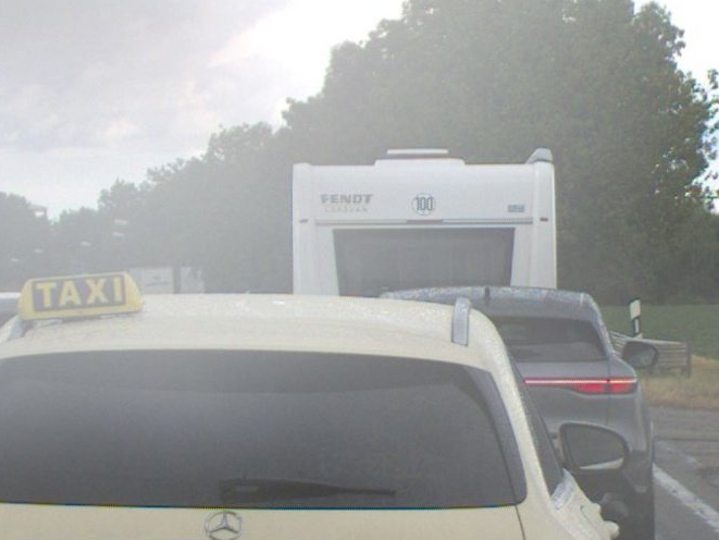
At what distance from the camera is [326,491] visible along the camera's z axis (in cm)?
778

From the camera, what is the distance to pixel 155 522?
7.79 m

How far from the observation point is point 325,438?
776 centimetres

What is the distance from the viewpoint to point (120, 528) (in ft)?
25.4
